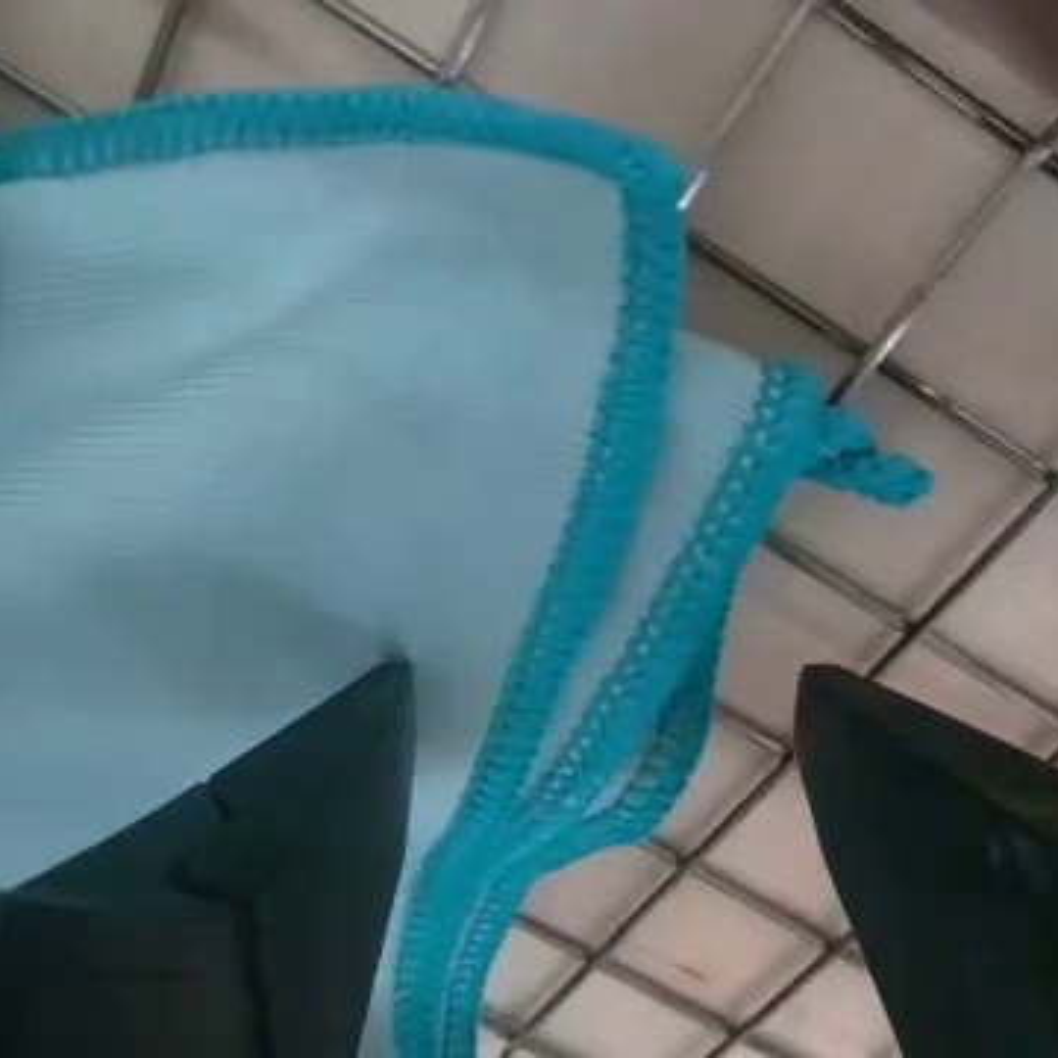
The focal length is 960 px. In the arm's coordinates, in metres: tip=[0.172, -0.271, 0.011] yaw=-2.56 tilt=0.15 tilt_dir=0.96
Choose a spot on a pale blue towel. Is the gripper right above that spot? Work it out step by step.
Pale blue towel: at (13, 442)
Where the gripper would land: (611, 667)
Offset right in the image ≈ -0.070 m
Offset up in the image ≈ 0.026 m
Image right, in the arm's axes = (cos(yaw), sin(yaw)) = (cos(-2.56), sin(-2.56)) = (-0.836, -0.549)
Image up, in the arm's axes = (-sin(yaw), cos(yaw)) = (0.549, -0.836)
Move = offset right · image right + offset up · image up = -0.070 · (-0.836, -0.549) + 0.026 · (0.549, -0.836) = (0.073, 0.017) m
Target = tip + move = (0.172, -0.271) + (0.073, 0.017) = (0.245, -0.254) m
Length of the move = √(0.073² + 0.017²) = 0.075 m
Lined up (within 0.02 m)? 0.075 ≥ 0.02, so no
